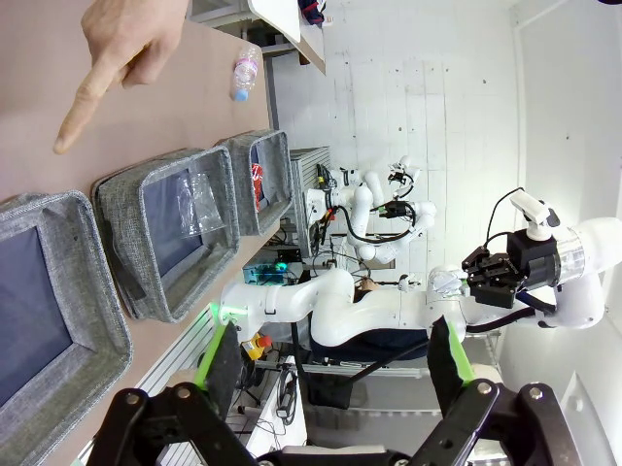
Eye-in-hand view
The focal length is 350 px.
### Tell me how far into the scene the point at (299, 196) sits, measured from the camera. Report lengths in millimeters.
around 2037 mm

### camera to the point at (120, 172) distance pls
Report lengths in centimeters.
around 46.4 cm

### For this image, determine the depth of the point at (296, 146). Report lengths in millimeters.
around 3739 mm

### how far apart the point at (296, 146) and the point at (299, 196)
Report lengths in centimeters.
around 186.8 cm

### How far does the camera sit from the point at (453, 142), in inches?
around 132.9 in

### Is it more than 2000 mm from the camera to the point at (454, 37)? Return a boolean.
true

